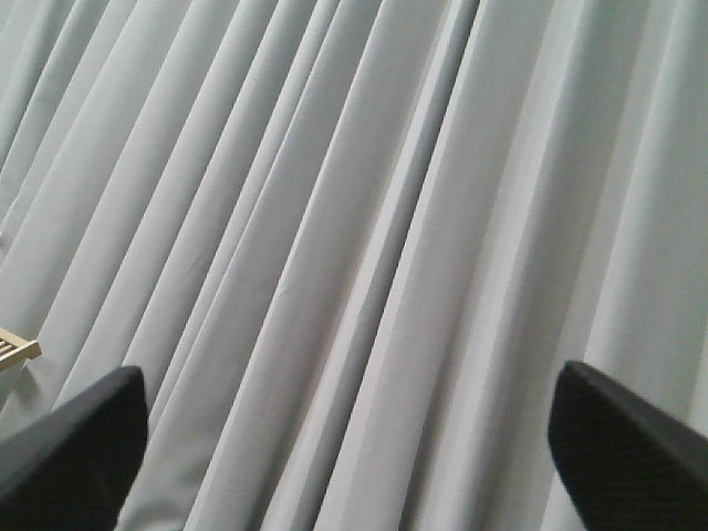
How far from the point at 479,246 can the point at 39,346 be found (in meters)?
0.762

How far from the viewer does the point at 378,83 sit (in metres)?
0.748

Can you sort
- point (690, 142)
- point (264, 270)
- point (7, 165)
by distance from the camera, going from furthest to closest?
point (7, 165), point (264, 270), point (690, 142)

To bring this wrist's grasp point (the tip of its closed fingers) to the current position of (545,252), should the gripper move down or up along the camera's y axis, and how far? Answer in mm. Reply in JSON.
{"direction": "up", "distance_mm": 33}

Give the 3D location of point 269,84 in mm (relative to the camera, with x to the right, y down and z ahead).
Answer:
(-142, -269, 865)

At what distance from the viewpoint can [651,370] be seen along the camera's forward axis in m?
0.537

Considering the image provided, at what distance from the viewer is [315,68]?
792 millimetres

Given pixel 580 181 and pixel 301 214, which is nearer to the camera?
pixel 580 181

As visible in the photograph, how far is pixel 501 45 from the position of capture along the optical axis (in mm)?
680

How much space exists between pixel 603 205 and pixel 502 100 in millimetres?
182

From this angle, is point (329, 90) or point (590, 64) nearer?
point (590, 64)

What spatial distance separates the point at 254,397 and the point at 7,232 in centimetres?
70.5

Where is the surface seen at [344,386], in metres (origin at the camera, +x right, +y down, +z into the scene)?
(-0.017, 0.160, 0.653)

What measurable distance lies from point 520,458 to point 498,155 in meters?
0.352

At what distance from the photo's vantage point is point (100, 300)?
3.021 feet

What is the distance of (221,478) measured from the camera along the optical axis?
0.667m

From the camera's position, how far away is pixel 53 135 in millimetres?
1081

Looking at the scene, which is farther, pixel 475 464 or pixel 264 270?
pixel 264 270

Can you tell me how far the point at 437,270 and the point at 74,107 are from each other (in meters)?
0.845

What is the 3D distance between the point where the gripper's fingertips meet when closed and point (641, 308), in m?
0.510

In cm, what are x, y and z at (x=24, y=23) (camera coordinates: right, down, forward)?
(-71.4, -49.3, 116.8)

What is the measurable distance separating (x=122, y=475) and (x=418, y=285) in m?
0.548

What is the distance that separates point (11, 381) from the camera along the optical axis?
938mm

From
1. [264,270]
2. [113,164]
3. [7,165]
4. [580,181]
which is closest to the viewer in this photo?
[580,181]

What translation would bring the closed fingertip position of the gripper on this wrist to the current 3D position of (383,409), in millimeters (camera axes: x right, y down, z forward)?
(28, 145, 498)

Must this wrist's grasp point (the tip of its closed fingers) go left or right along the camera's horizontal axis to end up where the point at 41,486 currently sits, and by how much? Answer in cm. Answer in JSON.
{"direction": "left", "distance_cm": 4.5}

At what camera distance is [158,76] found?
3.185ft
